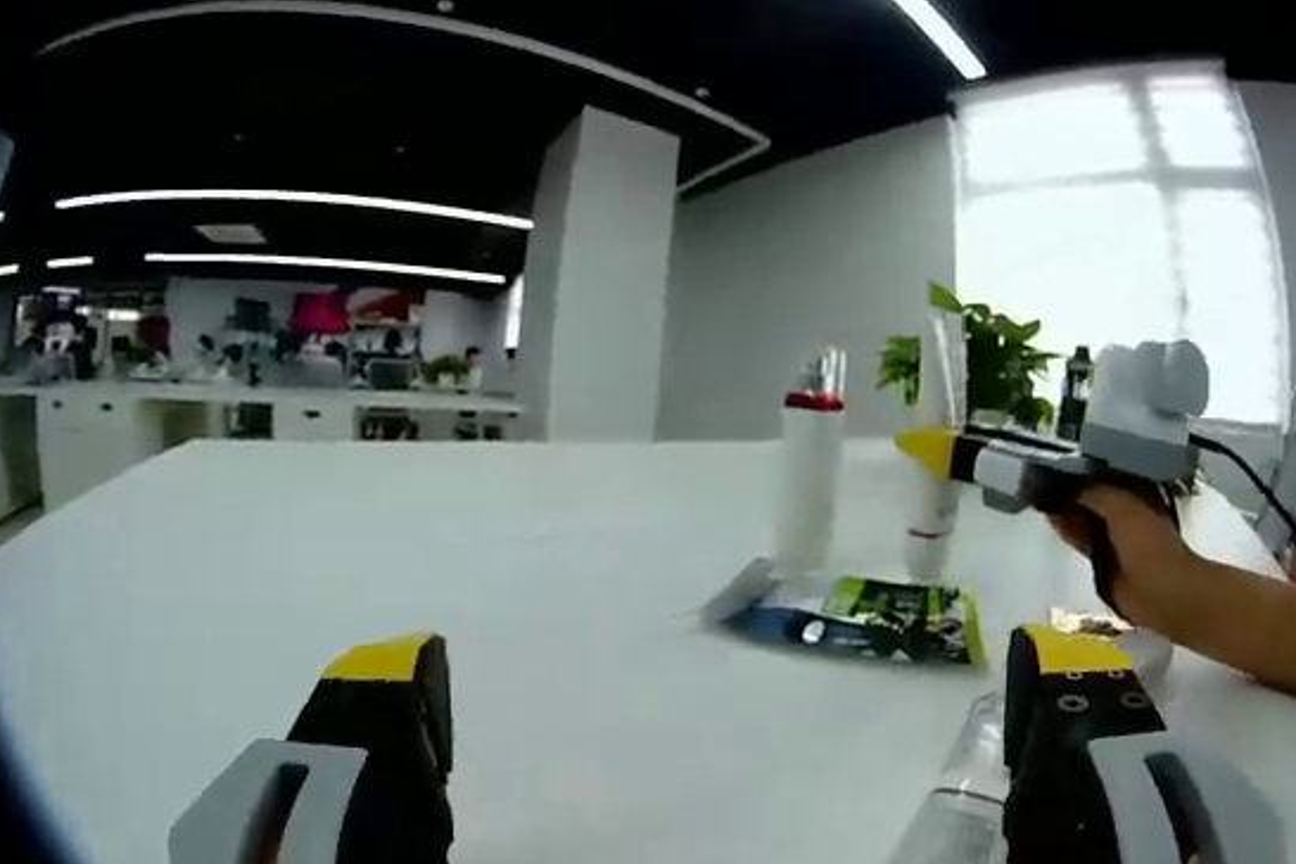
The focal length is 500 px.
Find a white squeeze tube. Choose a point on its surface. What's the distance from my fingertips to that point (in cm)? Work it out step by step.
Where the fingertips would meet: at (707, 601), depth ≈ 12.4 cm
White squeeze tube: at (815, 404), depth ≈ 35.7 cm
Forward = object depth - fingertip depth = 35.7 - 12.4 = 23.3 cm
Right of the fingertips ≈ 7.3 cm
Down from the fingertips ≈ -5.3 cm
Straight-line distance = √(forward² + right² + down²) = √(23.3² + 7.3² + (-5.3)²) = 25.0 cm
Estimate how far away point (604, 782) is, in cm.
12.6
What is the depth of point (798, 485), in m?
0.362
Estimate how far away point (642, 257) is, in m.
2.906
